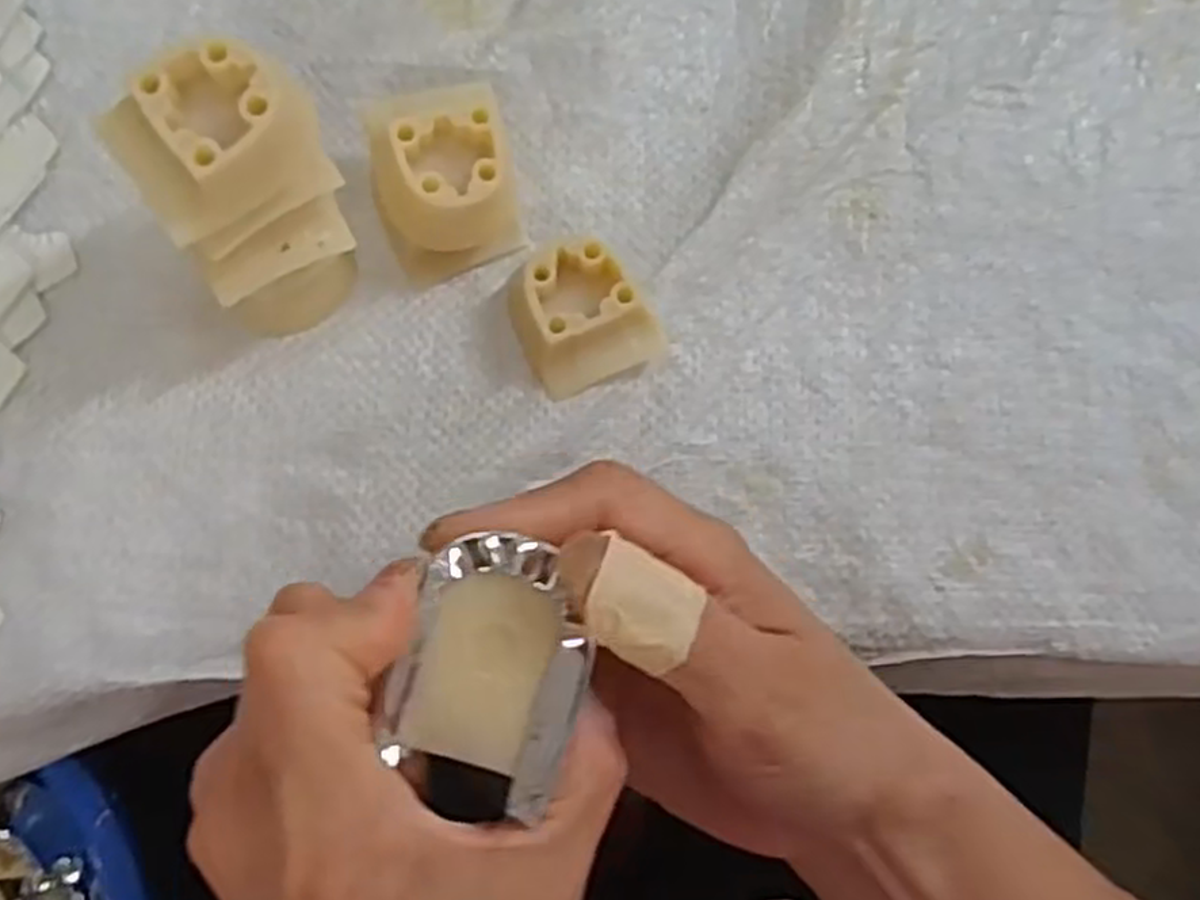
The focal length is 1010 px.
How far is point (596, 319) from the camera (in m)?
0.286
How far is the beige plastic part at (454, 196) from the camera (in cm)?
29.3
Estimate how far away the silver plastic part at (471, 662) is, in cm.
20.9
